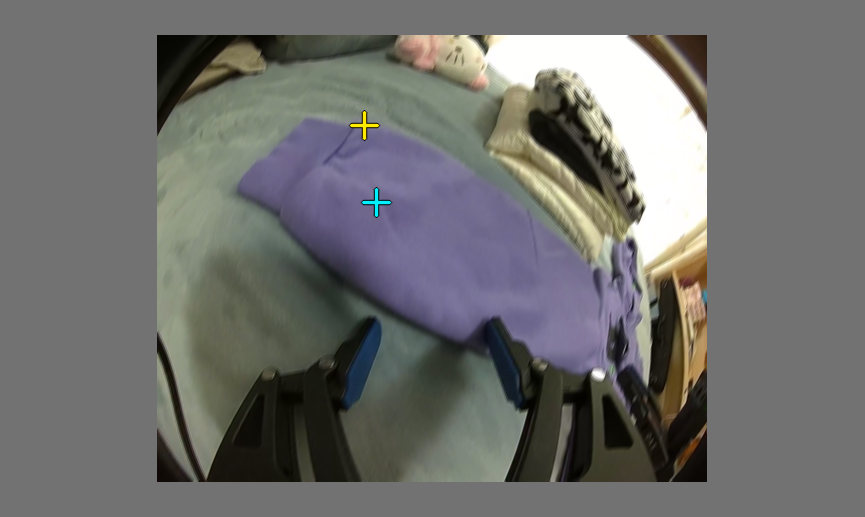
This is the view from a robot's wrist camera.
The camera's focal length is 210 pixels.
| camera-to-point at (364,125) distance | 144 millimeters. |
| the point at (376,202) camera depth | 119 millimeters. |
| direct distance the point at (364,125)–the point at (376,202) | 90 millimeters. |
